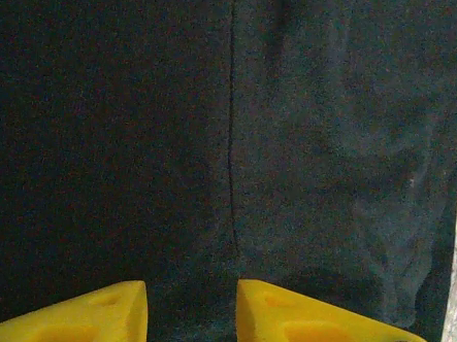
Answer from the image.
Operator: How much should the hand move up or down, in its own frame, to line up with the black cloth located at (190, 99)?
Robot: Up 1.5 in
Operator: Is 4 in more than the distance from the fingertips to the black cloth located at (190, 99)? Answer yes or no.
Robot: Yes
